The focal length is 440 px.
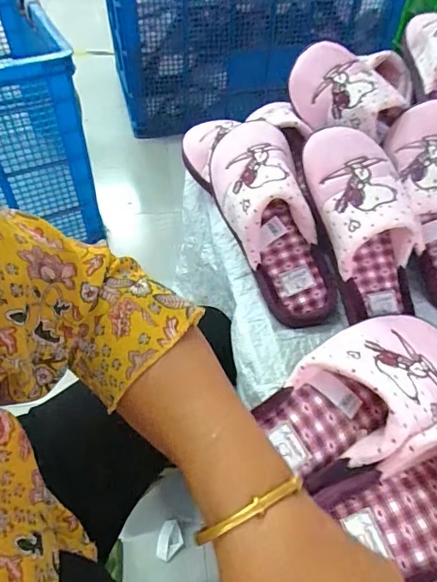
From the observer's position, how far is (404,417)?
1.076ft

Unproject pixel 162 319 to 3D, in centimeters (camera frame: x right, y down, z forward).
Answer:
(-3.6, 1.8, 28.2)

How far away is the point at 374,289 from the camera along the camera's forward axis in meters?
0.452

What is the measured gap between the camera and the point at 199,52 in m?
1.455

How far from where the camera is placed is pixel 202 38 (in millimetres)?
1440

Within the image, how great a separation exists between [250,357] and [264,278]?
87mm

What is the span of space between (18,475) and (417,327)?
1.145ft

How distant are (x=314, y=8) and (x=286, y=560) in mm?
1681

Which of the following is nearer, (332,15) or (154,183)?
(332,15)

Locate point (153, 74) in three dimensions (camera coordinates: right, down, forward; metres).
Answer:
(-0.221, -0.737, 1.460)

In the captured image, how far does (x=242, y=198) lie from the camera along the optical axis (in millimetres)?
448

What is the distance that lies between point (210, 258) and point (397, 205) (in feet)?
0.854

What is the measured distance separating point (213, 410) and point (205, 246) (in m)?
0.388

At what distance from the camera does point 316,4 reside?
56.50 inches

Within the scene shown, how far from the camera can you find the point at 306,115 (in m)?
0.547

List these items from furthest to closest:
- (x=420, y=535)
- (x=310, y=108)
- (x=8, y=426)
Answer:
1. (x=310, y=108)
2. (x=420, y=535)
3. (x=8, y=426)

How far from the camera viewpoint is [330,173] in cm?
45.0

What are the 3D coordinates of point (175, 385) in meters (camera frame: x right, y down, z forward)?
(-0.024, 0.054, 0.250)

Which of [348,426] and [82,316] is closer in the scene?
[82,316]

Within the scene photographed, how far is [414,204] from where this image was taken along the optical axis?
45.1 centimetres

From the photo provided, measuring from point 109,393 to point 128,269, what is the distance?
0.087 metres

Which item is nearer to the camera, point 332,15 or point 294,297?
point 294,297

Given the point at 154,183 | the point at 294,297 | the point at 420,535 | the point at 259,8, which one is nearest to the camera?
the point at 420,535
